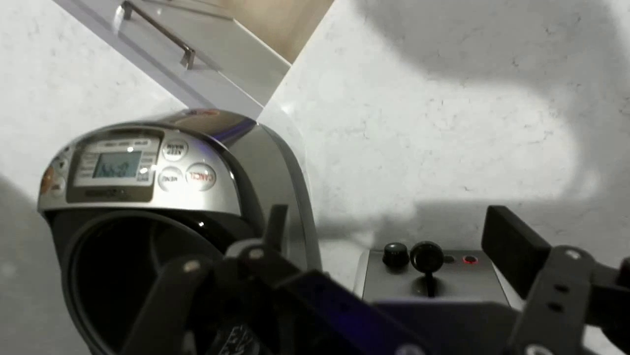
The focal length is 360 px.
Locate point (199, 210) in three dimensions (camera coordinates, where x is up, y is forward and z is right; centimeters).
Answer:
(-2.4, 27.6, -9.1)

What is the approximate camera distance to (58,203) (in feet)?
0.967

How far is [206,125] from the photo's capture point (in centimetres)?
32.1

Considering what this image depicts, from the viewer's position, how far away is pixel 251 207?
0.986ft

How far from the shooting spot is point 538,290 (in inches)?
3.58

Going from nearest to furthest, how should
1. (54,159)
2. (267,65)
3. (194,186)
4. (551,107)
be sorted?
1. (194,186)
2. (54,159)
3. (551,107)
4. (267,65)

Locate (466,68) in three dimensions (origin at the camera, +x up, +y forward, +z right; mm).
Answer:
(113, 372, 153)

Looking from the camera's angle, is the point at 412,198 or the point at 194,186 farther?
the point at 412,198

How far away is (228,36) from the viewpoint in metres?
0.983

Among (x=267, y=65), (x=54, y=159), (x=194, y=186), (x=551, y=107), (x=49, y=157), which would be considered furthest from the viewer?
(x=267, y=65)

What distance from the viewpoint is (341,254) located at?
46.3cm

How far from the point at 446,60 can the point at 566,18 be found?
0.110m

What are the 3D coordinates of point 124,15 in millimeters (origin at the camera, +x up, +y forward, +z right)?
(269, 596, -318)

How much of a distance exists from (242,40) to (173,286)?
3.550 ft

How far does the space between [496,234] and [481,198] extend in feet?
0.936

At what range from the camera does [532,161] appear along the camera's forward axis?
388 millimetres

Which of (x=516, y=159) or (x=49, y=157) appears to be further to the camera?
(x=49, y=157)

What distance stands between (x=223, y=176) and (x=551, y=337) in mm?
248

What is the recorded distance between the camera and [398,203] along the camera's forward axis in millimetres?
429

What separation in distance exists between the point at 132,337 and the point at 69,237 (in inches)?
11.43

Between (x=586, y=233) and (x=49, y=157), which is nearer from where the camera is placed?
(x=586, y=233)

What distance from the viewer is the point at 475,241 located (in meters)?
0.427

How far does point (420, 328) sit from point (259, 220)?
0.238m
